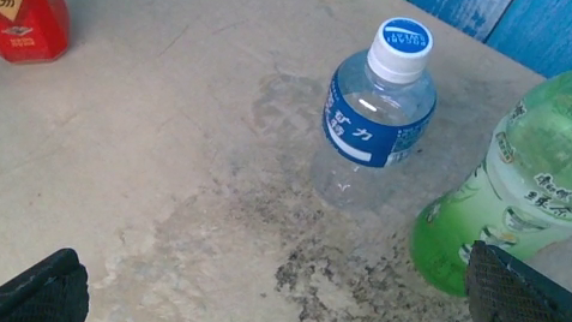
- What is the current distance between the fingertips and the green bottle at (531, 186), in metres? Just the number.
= 0.167
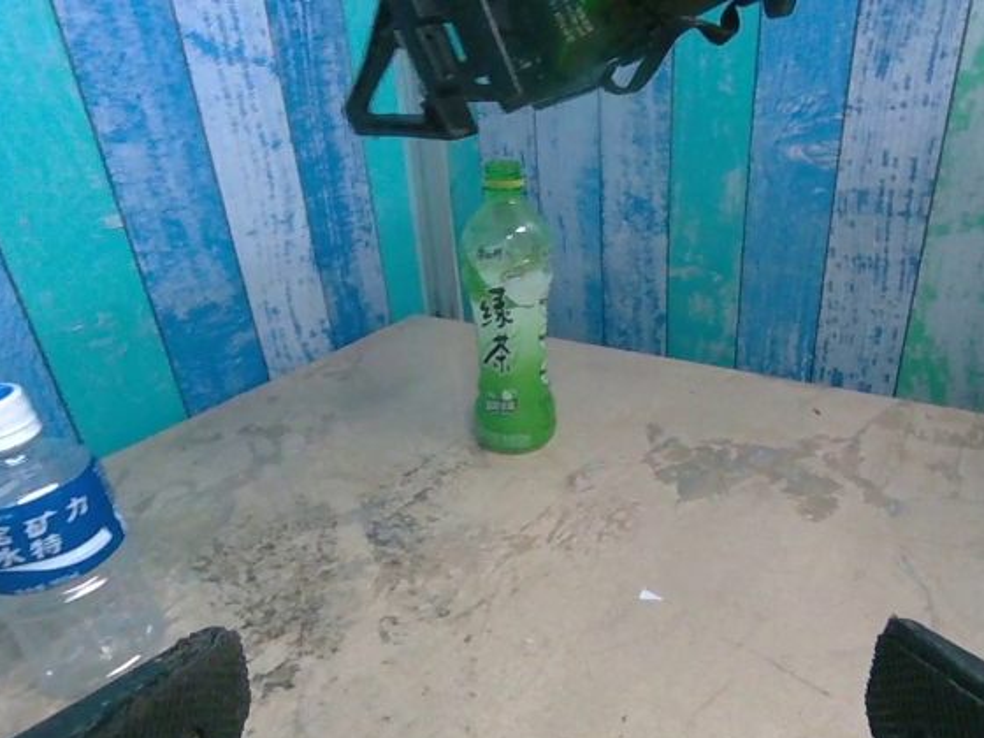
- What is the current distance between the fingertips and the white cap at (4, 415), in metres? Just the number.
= 0.313
